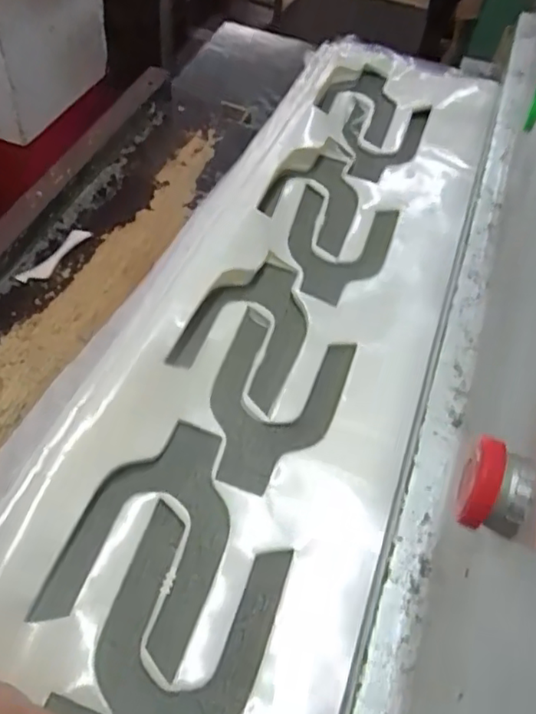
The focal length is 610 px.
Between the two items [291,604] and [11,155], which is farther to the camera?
[11,155]

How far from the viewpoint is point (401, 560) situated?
1.183ft

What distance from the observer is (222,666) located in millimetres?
398

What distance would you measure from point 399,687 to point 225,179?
1.746ft

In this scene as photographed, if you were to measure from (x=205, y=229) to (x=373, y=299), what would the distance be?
0.19 metres

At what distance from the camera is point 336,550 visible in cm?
44.9

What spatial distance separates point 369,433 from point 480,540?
0.525ft

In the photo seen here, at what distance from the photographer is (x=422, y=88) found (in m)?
0.81

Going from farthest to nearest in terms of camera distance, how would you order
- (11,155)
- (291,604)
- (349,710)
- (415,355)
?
(11,155), (415,355), (291,604), (349,710)

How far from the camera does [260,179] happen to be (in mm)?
653

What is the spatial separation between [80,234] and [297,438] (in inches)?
12.13

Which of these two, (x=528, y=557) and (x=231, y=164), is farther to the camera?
(x=231, y=164)

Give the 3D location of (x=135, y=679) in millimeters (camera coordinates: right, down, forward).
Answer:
(-83, 201, 389)

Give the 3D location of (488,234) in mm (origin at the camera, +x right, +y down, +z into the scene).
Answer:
(188, -106, 528)

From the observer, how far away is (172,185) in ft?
2.24

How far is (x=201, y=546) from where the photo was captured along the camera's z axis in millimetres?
444

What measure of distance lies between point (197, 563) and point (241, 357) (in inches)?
10.93

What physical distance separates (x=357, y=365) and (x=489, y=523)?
30.6 centimetres

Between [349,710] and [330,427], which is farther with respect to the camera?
[330,427]

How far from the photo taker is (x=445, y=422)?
16.38 inches

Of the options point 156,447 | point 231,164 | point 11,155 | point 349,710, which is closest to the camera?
point 349,710

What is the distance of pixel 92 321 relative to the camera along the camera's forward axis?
1.808ft

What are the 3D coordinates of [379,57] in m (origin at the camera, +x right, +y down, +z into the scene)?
(0.150, -0.404, 0.815)
